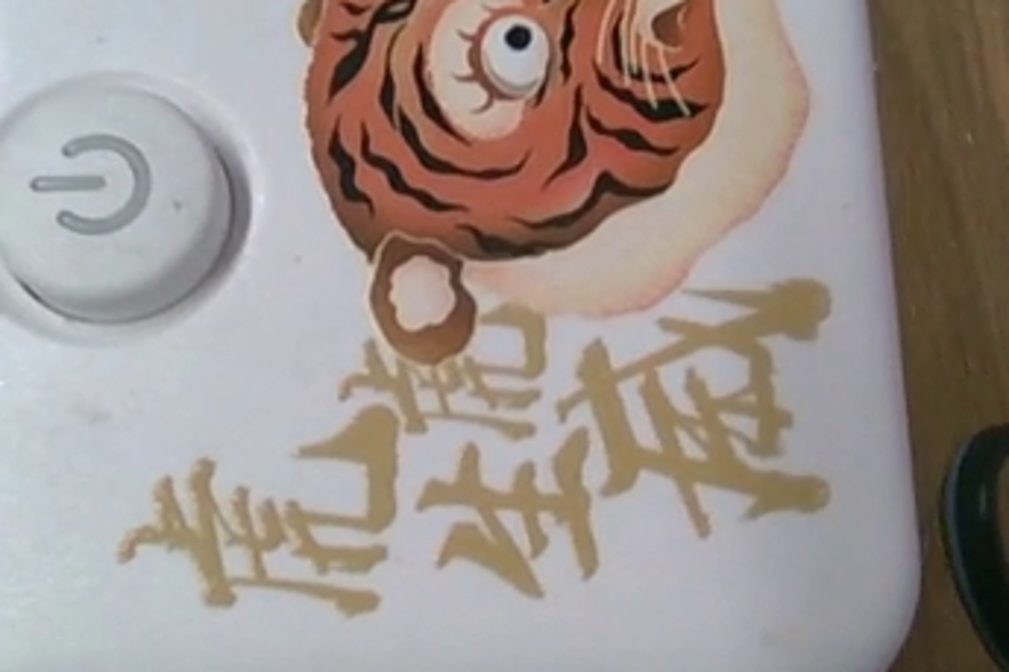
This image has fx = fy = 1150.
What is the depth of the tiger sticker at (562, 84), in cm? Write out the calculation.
Actual size ~ 2.8 cm
Endpoints: (311, 151), (782, 27)
Apparent size = sqrt((782 - 311)**2 + (151 - 27)**2) = 487 px
Distance = focal length * actual size / apparent size = 1150 * 2.8 / 487 = 6.6 cm
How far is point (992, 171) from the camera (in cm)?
16.2
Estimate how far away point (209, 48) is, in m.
0.064
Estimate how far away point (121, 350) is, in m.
0.060
